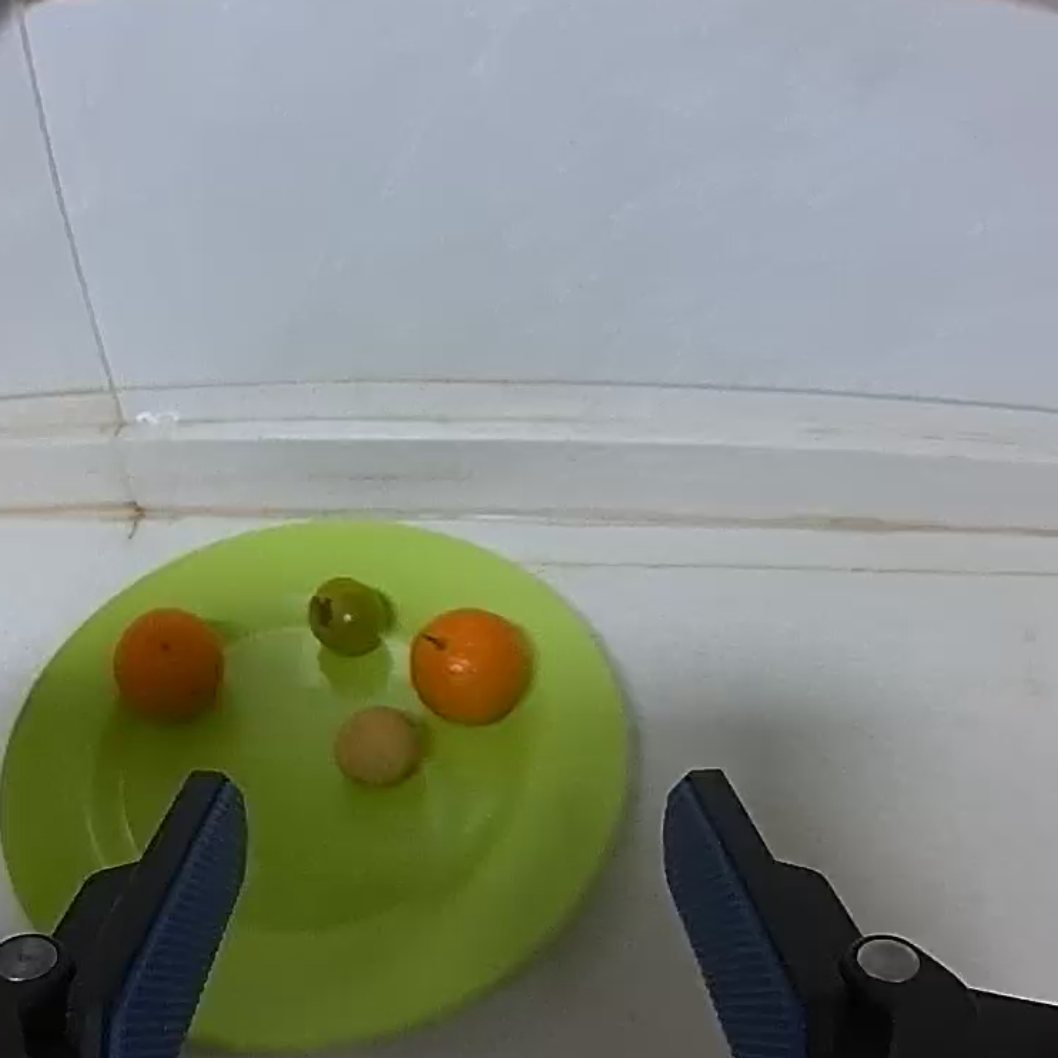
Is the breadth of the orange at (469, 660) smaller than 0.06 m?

Yes.

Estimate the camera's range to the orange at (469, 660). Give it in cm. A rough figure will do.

The depth of the orange at (469, 660) is 29 cm.

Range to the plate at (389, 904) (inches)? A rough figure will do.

The plate at (389, 904) appears at a camera distance of 10 in.

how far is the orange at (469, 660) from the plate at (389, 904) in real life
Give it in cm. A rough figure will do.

As the crow flies, the plate at (389, 904) to the orange at (469, 660) is 8 cm.

